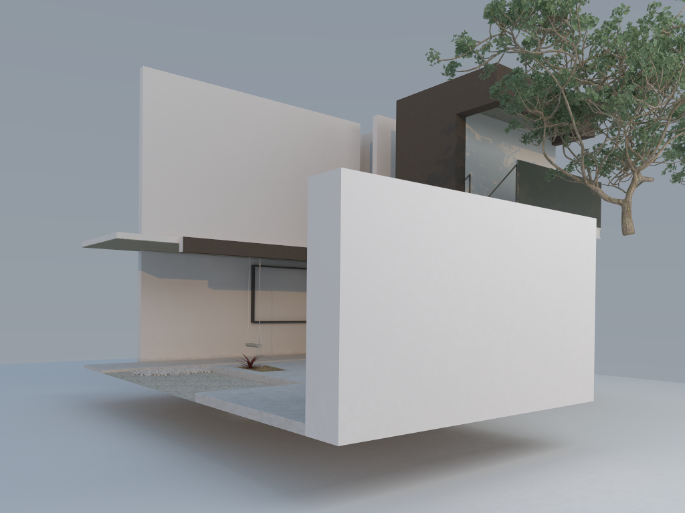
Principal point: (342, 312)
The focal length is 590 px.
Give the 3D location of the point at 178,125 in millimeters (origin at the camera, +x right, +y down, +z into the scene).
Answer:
(-3327, -3796, 12014)

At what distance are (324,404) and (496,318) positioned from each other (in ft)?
7.46

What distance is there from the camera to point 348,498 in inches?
221

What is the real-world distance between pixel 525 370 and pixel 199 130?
8.76 meters

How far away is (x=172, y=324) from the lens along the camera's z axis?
39.3ft

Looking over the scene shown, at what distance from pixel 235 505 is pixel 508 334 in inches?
132

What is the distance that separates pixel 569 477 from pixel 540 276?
7.38 ft

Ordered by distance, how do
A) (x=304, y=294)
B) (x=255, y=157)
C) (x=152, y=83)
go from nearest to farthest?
(x=152, y=83), (x=255, y=157), (x=304, y=294)

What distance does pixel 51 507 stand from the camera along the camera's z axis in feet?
17.2

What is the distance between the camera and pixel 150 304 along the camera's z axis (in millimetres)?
11699

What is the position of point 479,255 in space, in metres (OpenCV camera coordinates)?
(1.43, -0.59, 6.14)

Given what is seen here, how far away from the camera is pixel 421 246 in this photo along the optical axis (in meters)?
5.60

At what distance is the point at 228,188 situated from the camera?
1274cm

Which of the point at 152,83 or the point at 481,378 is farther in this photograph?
the point at 152,83

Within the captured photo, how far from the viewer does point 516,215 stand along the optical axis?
21.4 feet

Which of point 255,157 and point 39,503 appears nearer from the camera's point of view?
point 39,503

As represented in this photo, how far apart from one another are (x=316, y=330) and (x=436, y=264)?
139 cm

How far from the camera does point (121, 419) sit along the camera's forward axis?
9.36m

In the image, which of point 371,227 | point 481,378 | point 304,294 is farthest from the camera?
point 304,294

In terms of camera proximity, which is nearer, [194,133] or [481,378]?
[481,378]

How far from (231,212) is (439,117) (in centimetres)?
483

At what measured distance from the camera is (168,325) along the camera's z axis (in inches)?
470

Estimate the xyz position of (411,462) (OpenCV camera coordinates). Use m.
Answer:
(0.81, 1.77, 6.94)
